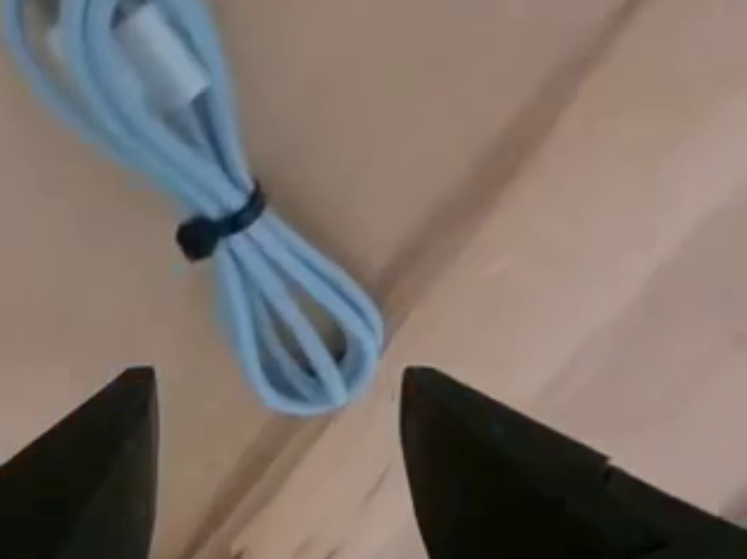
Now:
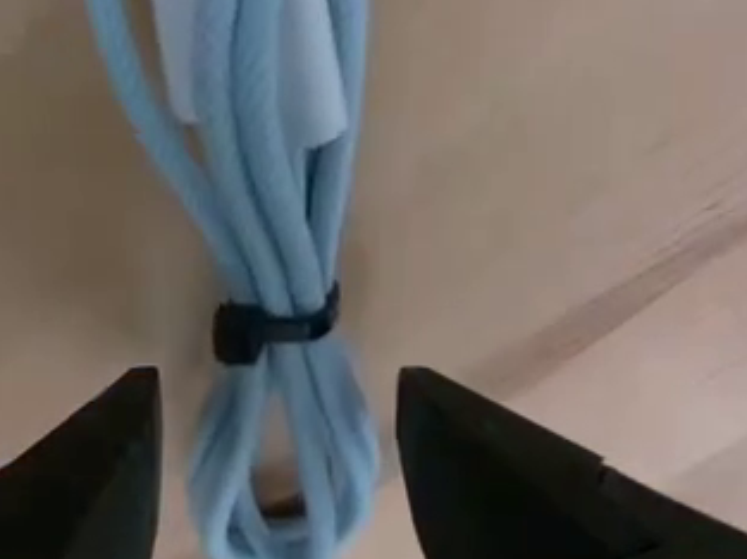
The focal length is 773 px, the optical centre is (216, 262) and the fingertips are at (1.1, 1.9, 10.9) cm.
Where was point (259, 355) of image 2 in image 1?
[216, 247]
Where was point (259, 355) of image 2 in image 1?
[216, 247]
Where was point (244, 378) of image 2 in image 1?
[216, 264]
